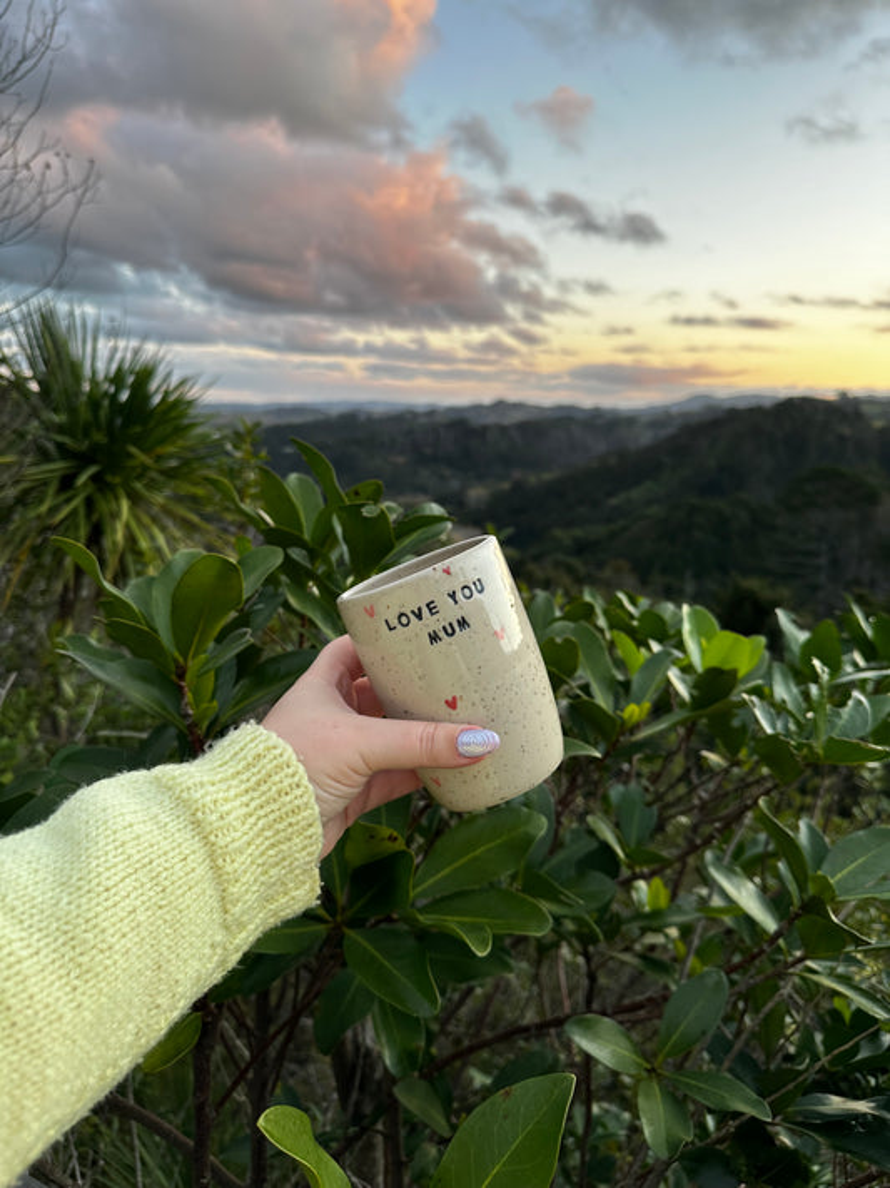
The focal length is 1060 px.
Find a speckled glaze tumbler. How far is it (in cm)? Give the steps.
Pixel: (461, 664)
Endpoints: (408, 563), (525, 791)
Span in pixels = √((525 − 408)² + (791 − 563)²) = 256 px
Actual span ≈ 10.8 cm
Depth = focal length × actual span / span in pixels = 1060 × 10.8 / 256 = 44.7 cm
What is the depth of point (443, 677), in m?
0.444
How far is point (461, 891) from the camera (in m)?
0.519
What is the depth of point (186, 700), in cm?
51.9
